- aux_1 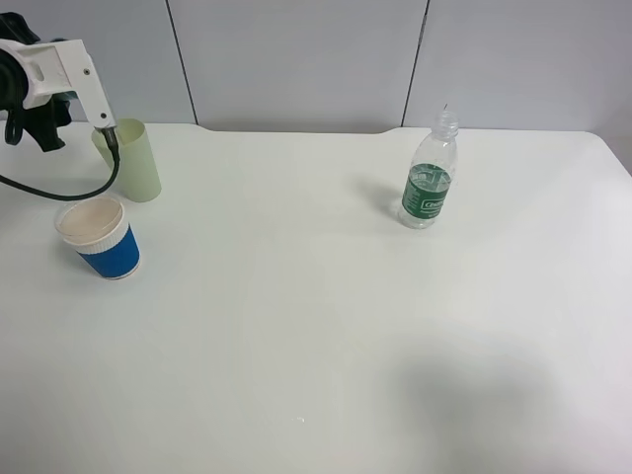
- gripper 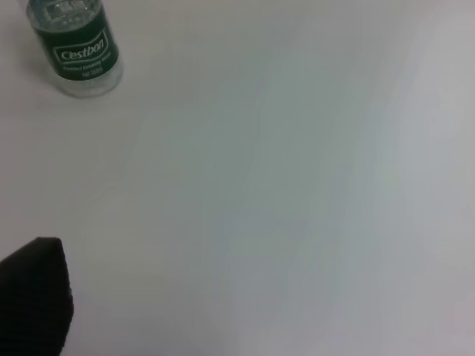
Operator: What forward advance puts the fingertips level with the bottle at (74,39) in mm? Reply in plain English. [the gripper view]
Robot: The along-axis distance from the fingertips to the bottle at (74,39) works out to 265 millimetres.
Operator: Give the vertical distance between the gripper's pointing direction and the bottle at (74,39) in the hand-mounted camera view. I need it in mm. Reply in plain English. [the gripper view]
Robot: From the hand camera's perspective, the bottle at (74,39) is offset from the gripper centerline by 9 millimetres up.
